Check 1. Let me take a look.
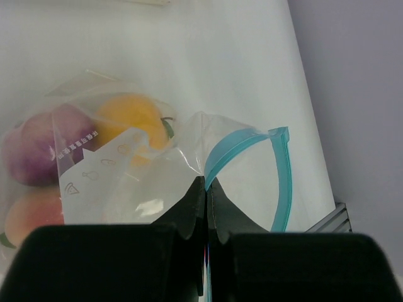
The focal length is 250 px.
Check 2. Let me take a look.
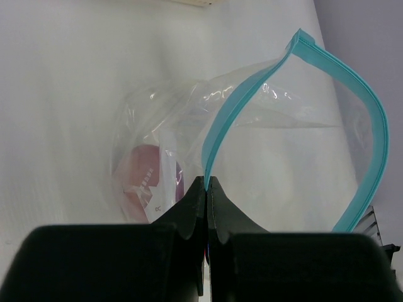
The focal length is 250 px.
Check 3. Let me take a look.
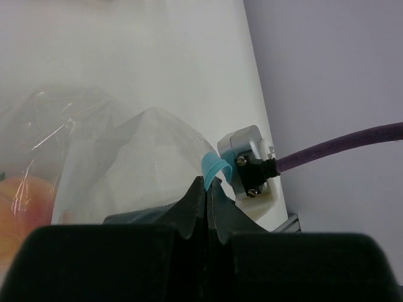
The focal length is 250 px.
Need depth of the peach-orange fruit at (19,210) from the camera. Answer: I'd say 23.5 cm.
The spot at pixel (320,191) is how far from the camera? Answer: 62.7 cm.
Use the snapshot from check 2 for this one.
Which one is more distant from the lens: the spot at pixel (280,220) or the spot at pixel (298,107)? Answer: It would be the spot at pixel (298,107).
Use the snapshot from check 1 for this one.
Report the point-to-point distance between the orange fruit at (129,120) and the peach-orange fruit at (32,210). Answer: That's roughly 11.5 cm.
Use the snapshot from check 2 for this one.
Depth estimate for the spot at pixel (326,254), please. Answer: About 3.1 cm from the camera.
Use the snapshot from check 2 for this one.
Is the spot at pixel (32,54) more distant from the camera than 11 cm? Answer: Yes.
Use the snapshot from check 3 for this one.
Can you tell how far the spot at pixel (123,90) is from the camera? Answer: Estimated at 34.6 cm.
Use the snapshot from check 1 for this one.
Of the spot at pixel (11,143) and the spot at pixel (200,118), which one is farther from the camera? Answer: The spot at pixel (200,118) lies farther out.
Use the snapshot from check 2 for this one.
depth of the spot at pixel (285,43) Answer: 52.9 cm or so.
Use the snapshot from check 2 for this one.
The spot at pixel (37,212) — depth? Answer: It's about 22.1 cm away.
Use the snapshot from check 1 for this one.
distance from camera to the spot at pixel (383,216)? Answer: 59.4 cm, roughly.
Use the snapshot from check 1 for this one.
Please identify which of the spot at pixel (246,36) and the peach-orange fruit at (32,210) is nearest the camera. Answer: Looks like the peach-orange fruit at (32,210).
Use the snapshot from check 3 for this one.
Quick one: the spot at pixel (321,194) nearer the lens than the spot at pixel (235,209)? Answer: No.
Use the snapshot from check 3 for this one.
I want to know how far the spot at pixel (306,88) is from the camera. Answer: 61.8 cm or so.
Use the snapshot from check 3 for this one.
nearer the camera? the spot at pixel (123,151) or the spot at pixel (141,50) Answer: The spot at pixel (123,151) is nearer.
